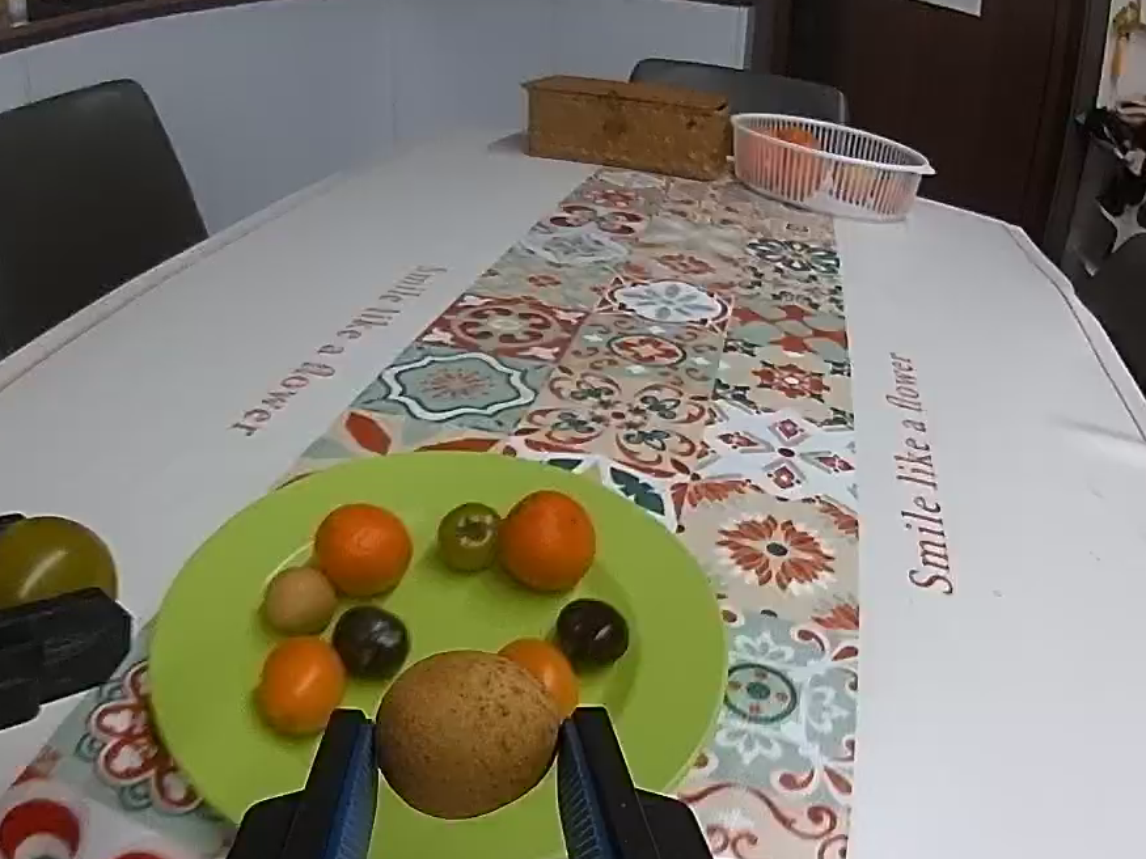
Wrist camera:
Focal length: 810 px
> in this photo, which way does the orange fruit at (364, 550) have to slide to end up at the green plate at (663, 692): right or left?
right
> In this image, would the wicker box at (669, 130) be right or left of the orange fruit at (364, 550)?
right
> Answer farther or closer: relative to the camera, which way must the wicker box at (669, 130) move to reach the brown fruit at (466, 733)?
closer
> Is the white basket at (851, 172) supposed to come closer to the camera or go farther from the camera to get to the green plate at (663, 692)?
closer
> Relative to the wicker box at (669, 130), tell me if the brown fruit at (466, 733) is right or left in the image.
left
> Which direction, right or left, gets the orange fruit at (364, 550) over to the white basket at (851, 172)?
right
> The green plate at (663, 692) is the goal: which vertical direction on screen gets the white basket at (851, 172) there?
down
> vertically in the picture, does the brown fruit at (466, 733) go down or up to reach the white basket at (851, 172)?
up
